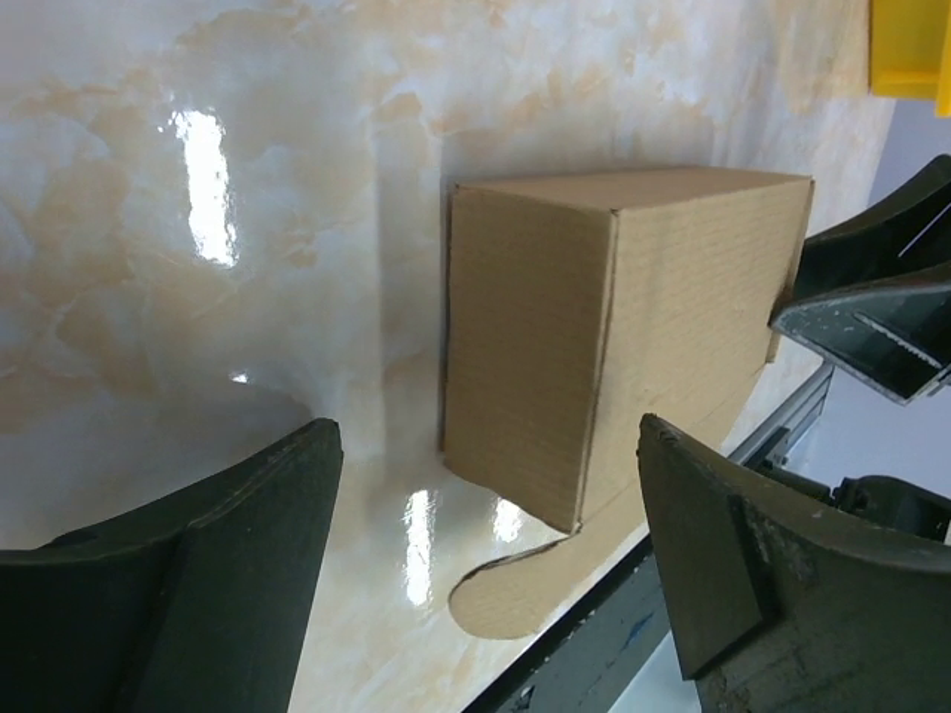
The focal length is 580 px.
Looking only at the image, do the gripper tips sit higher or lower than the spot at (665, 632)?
higher
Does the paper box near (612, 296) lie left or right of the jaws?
right
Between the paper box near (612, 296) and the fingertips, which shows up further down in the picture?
the fingertips
